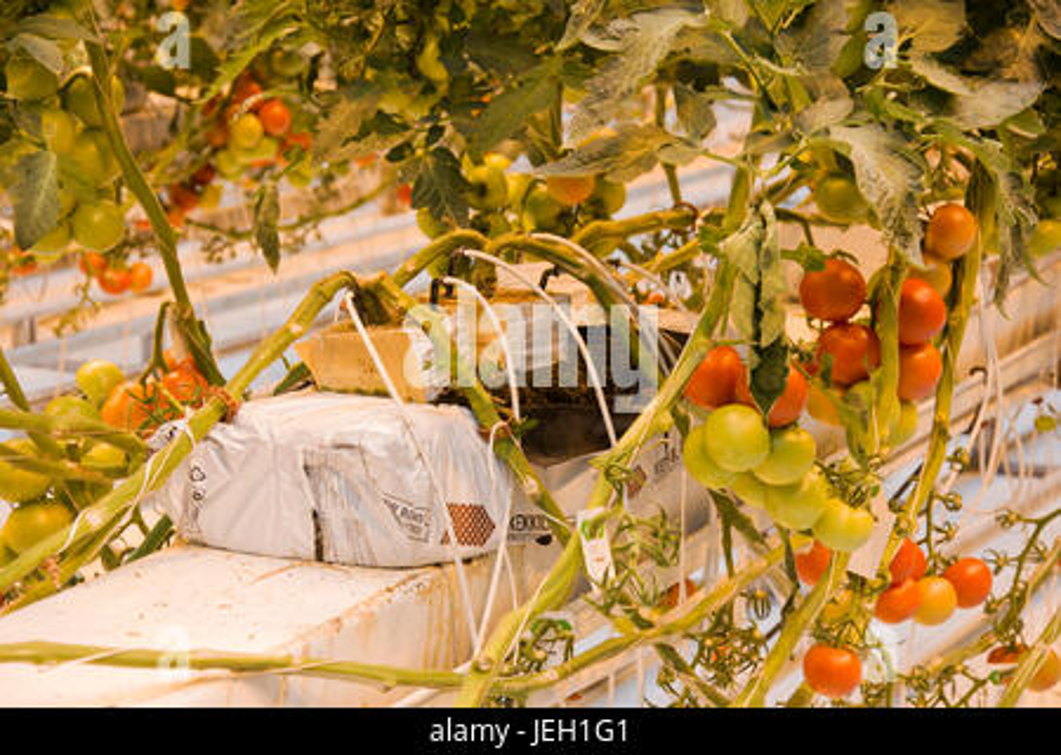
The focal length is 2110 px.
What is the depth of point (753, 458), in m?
1.77
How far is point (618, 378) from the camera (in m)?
2.12
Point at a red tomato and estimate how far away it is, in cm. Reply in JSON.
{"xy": [920, 312], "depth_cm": 197.1}
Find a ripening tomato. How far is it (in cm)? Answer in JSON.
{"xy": [783, 402], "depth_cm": 178.4}
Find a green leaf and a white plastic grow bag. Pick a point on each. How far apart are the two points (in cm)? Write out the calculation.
Green leaf: pixel (616, 154), depth ≈ 183.6 cm
White plastic grow bag: pixel (340, 482), depth ≈ 200.0 cm
Difference across the image ≈ 38.8 cm
Depth difference = 200.0 − 183.6 = 16.4 cm
Total distance = √(difference across the image² + depth difference²) = √(38.8² + 16.4²) = 42.1 cm
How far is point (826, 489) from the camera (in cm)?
183.4
